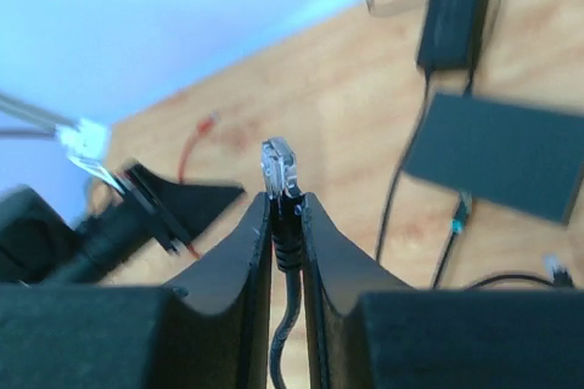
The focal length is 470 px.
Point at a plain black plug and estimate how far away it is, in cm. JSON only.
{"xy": [451, 34], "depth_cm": 49.8}
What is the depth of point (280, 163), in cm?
13.8
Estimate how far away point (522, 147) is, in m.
0.424
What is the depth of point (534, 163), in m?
0.413
